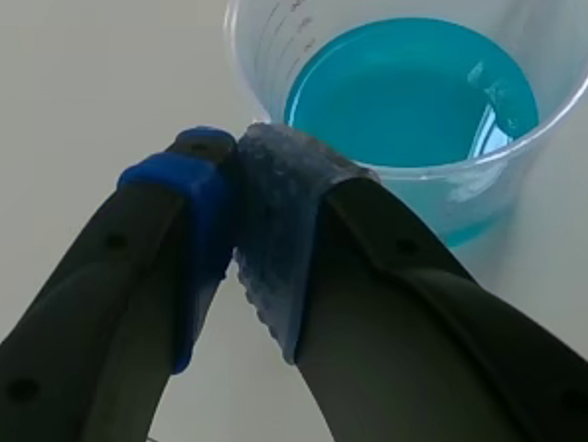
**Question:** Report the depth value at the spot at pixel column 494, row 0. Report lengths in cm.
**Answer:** 25.0cm from the camera.

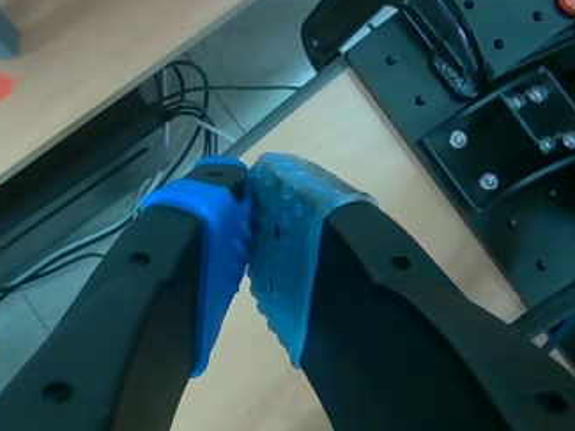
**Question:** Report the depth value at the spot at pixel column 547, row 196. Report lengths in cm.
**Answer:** 44.0cm from the camera.

